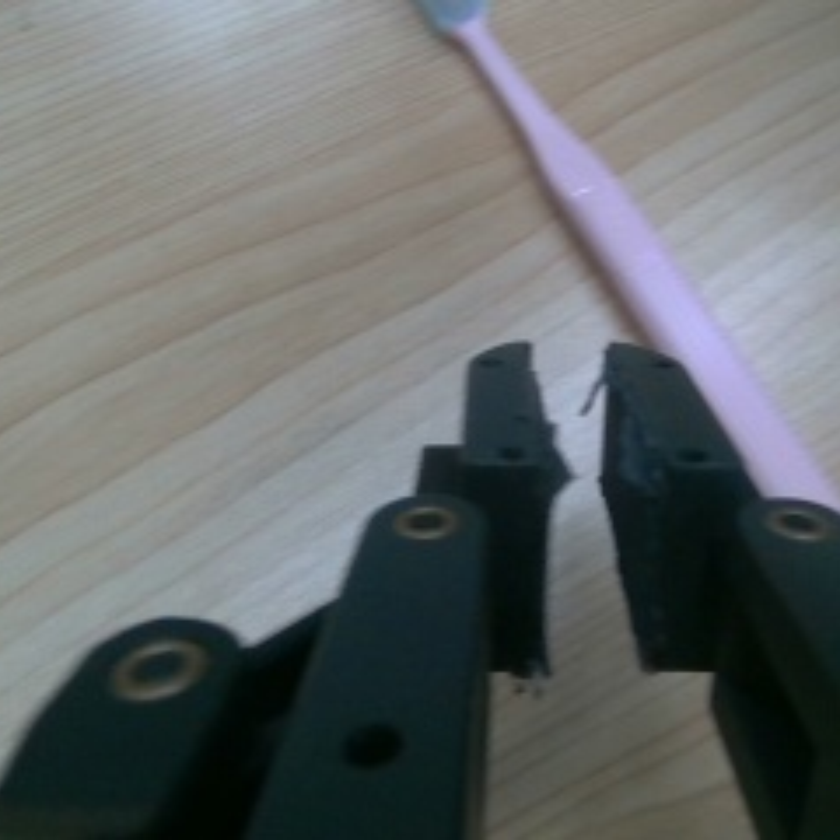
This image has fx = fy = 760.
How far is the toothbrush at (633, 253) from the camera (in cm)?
15.2
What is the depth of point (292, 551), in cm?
12.6
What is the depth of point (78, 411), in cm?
13.4
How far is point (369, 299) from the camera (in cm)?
14.6
